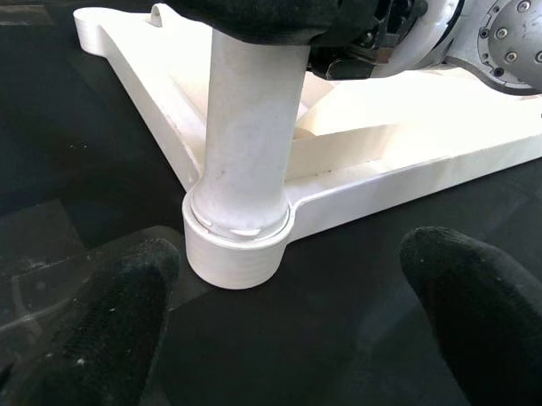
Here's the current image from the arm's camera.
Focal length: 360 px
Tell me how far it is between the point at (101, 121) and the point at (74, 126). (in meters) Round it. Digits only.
0.02
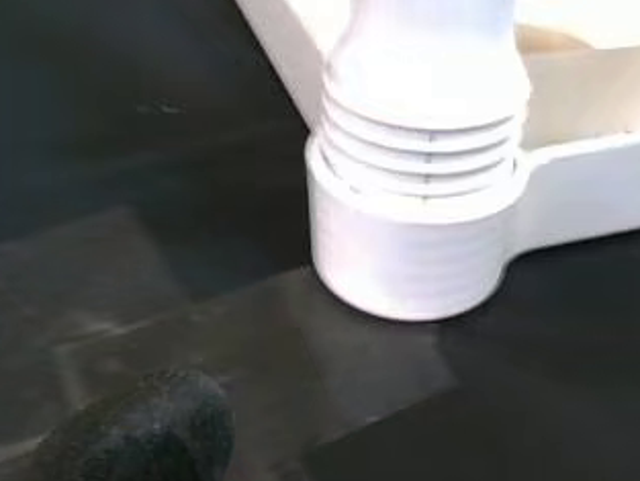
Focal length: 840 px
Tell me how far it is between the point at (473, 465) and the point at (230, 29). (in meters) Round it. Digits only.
0.23
